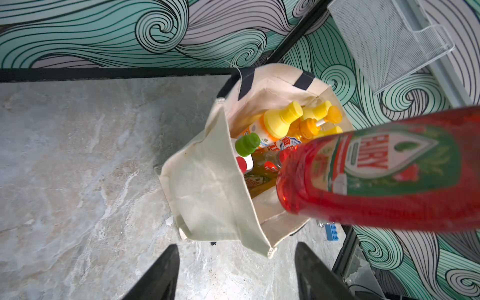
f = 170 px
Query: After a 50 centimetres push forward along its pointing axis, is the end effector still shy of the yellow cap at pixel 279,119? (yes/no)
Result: No
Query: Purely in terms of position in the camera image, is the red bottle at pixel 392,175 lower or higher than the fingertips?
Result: In the camera image, the red bottle at pixel 392,175 appears higher than the fingertips.
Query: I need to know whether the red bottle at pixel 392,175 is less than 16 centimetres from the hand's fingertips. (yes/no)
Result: Yes
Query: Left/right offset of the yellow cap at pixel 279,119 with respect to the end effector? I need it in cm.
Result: Maybe 8 centimetres right.
